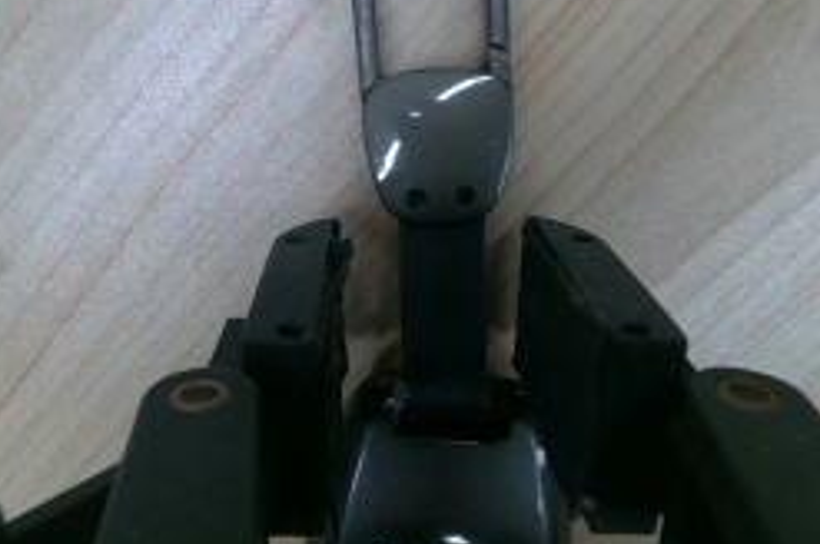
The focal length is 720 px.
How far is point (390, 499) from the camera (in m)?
0.097
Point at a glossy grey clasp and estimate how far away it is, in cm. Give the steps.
Pixel: (439, 114)
Opposite edges: (360, 64), (506, 58)
Span in pixels = sqrt((506 - 360)^2 + (64 - 58)^2) = 146 px
Real span ≈ 2.0 cm
Depth = focal length * real span / span in pixels = 720 * 2.0 / 146 = 9.9 cm
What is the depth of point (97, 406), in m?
0.123
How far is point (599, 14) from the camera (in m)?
0.102
